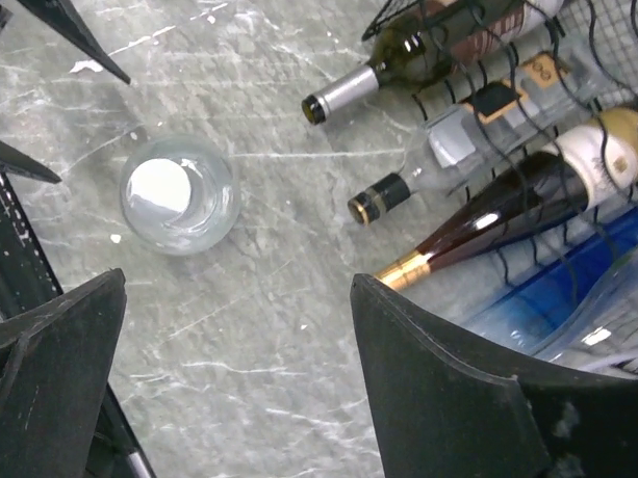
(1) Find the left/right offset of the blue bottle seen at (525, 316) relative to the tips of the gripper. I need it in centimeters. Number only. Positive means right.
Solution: +26.5
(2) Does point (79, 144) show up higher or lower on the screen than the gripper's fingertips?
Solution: higher
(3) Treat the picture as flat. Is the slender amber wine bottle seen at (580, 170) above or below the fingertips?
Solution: above
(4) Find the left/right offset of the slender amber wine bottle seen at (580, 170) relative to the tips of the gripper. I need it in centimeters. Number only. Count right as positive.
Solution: +30.7
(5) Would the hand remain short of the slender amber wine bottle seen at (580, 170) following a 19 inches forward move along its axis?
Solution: nope
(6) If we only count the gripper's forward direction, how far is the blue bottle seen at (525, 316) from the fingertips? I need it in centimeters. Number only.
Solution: 12.9
